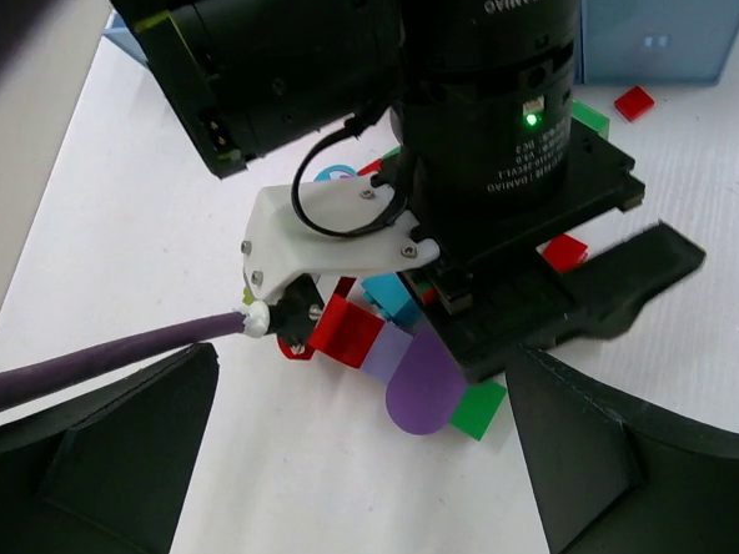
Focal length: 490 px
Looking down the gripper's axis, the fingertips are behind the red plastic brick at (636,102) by 0.193m.
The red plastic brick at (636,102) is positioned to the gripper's right.
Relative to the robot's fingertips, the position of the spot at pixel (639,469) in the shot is lower.
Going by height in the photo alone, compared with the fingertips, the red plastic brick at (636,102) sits higher.
